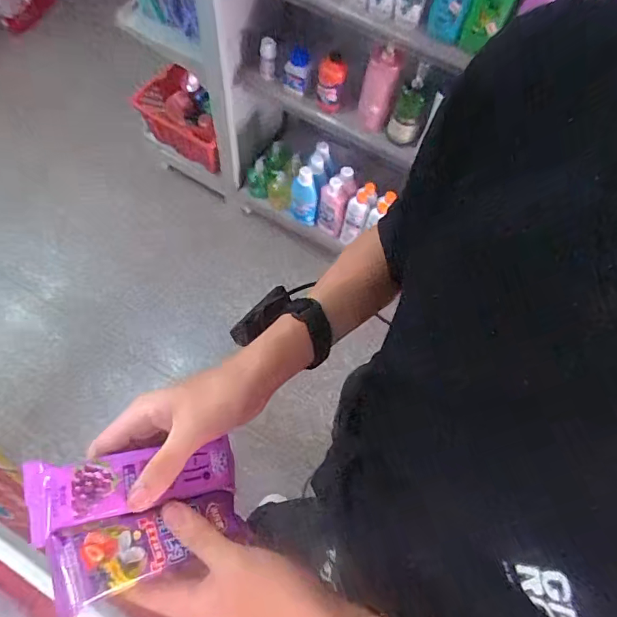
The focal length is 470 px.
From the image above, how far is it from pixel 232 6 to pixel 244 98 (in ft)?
1.164

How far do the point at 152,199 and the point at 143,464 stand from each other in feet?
5.658

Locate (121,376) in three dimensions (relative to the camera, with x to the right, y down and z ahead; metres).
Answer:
(-0.632, 0.231, 1.592)

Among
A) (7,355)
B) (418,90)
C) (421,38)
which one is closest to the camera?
(421,38)

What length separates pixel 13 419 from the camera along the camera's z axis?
1.455 meters

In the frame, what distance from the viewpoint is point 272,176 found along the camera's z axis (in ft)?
5.525

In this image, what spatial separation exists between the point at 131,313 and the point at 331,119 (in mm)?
949

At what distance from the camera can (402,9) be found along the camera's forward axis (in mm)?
1048

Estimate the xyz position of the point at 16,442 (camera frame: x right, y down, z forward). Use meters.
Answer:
(-0.884, 0.406, 1.428)

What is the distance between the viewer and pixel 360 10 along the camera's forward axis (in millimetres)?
1093

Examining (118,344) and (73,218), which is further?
(73,218)

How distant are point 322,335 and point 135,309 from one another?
54.97 inches

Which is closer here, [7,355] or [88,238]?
[7,355]

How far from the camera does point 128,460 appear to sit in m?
0.337

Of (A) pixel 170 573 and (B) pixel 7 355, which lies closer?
(A) pixel 170 573

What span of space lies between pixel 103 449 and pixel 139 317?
1.420 m

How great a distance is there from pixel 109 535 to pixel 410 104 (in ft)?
4.011

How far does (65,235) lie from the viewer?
1841mm

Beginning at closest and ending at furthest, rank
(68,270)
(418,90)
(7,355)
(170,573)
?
(170,573) < (418,90) < (7,355) < (68,270)

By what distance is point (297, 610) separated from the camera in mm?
322

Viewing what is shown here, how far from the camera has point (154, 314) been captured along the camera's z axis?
169.9 cm

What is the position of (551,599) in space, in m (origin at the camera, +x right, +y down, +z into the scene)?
(0.123, 0.147, 0.238)

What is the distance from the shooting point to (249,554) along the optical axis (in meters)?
0.329
